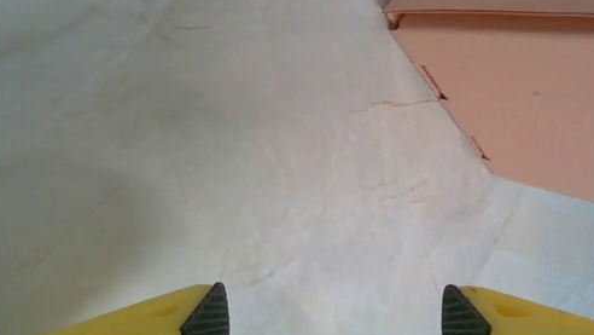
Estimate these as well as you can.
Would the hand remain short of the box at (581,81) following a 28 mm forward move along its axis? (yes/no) Yes
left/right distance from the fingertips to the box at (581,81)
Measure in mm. 62 to the right
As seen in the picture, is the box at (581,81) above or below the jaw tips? Above
